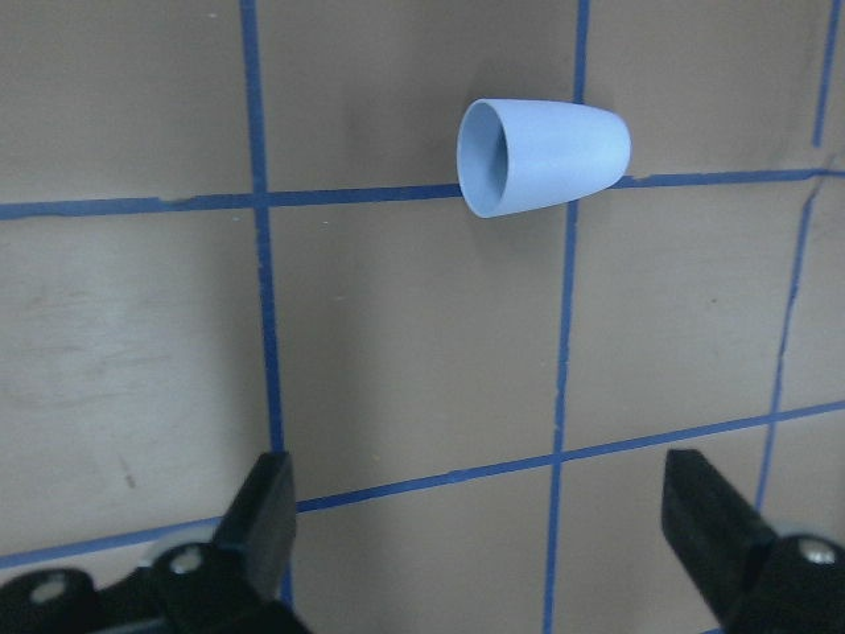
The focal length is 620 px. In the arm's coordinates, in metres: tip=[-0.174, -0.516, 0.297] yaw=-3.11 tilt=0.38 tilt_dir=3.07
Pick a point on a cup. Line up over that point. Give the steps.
Cup: at (530, 155)
Going straight down, the gripper lands at: (299, 274)
Gap right in the image: about 0.138 m
Gap up in the image: about 0.078 m
Image right, in the arm's axes = (cos(yaw), sin(yaw)) = (cos(-3.11), sin(-3.11)) = (-1.000, -0.032)
Image up, in the arm's axes = (-sin(yaw), cos(yaw)) = (0.032, -1.000)
Move = gap right * image right + gap up * image up = 0.138 * (-1.000, -0.032) + 0.078 * (0.032, -1.000) = (-0.136, -0.082) m
Goal = tip + move = (-0.174, -0.516) + (-0.136, -0.082) = (-0.310, -0.598) m
Length of the move = sqrt((-0.136)^2 + (-0.082)^2) = 0.159 m
Lined up before moving (within 0.02 m)? 0.159 >= 0.02, so no
